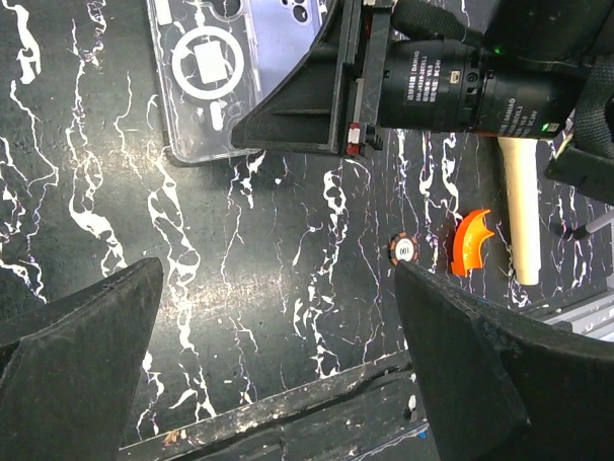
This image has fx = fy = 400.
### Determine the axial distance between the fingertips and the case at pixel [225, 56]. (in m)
0.242 meters.

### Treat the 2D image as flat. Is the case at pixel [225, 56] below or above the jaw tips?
Above.

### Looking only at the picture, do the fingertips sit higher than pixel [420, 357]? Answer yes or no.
Yes.

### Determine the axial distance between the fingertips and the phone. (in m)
0.302 meters.

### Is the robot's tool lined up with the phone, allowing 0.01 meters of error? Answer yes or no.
No.

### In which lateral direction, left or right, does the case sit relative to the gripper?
Left.

